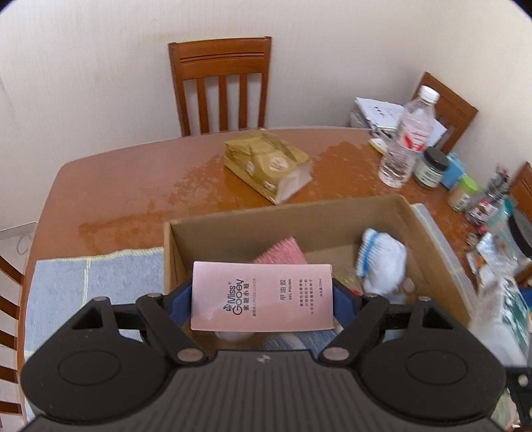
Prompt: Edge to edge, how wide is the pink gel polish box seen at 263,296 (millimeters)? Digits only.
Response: 36

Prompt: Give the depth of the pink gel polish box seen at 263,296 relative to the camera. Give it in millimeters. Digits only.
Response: 123

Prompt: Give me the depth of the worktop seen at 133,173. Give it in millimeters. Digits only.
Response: 424

